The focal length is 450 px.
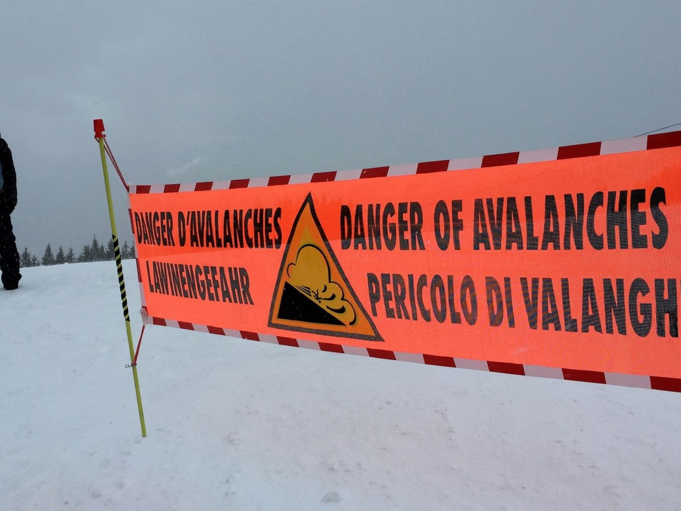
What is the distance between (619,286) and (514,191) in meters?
0.86

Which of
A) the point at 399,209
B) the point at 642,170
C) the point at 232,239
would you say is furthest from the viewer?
the point at 232,239

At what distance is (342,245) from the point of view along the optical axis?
3539 mm

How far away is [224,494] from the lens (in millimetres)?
3223

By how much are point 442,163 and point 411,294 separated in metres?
0.98

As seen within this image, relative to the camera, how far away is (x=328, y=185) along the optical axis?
11.6ft

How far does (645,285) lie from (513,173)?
1.04m

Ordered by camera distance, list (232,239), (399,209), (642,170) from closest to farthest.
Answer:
(642,170) < (399,209) < (232,239)

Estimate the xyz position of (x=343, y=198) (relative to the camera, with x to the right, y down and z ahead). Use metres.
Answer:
(0.03, -0.44, 3.48)

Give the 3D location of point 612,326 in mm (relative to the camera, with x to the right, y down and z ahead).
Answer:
(1713, 447, 2832)

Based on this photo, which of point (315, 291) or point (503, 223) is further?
point (315, 291)

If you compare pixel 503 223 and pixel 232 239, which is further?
pixel 232 239

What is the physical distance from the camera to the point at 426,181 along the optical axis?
3.22m

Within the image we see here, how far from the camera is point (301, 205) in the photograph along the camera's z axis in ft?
11.9

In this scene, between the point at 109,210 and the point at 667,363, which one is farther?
the point at 109,210

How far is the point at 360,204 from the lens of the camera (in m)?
3.44

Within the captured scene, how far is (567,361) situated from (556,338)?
0.16m

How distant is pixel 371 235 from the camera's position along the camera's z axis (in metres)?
3.43

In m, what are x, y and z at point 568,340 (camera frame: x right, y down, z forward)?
(1.50, 0.56, 2.95)

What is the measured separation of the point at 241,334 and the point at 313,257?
1108mm

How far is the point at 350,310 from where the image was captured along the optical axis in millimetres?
3609

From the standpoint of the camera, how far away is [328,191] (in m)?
3.52

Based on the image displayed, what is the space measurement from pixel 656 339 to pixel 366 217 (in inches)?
79.8
